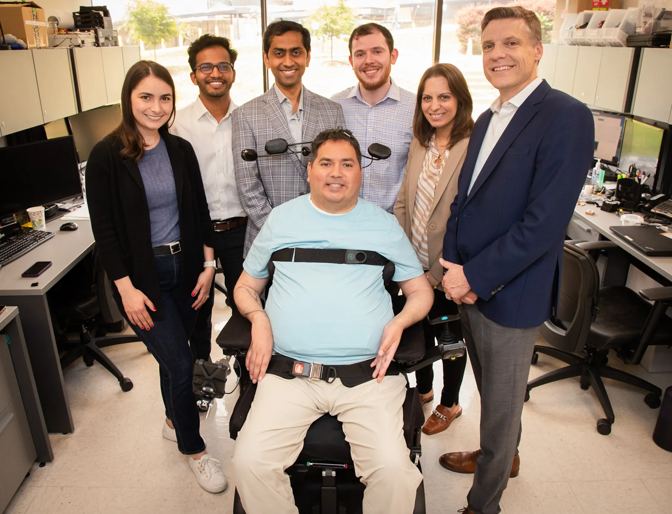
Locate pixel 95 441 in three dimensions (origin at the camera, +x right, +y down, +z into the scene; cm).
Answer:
(-111, 85, 246)

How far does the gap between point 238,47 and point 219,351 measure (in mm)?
3562

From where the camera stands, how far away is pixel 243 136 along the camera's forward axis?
2199 mm

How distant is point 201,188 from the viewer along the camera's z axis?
2.16m

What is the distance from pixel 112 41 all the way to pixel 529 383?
409cm

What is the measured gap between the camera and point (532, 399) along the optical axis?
2762mm

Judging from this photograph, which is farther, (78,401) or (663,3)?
(663,3)

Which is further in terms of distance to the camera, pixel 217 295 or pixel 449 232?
pixel 217 295

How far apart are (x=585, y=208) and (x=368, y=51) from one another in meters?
1.91

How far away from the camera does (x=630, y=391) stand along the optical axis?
280 cm

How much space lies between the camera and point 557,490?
217 cm

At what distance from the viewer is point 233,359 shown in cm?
312

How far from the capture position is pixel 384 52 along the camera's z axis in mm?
2289

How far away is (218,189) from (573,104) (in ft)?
4.87

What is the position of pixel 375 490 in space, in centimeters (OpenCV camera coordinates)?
(11, 67, 153)

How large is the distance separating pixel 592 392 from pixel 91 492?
244cm

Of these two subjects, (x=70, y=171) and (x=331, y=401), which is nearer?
(x=331, y=401)

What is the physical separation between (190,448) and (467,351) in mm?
1199

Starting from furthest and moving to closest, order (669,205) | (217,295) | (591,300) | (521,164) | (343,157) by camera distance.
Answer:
(217,295) → (669,205) → (591,300) → (343,157) → (521,164)

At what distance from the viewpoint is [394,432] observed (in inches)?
62.2

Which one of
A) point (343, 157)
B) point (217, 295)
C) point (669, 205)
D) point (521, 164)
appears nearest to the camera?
point (521, 164)

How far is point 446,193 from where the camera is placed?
77.6 inches

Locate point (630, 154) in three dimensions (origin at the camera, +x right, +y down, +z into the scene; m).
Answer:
(2.04, -0.71, 3.69)
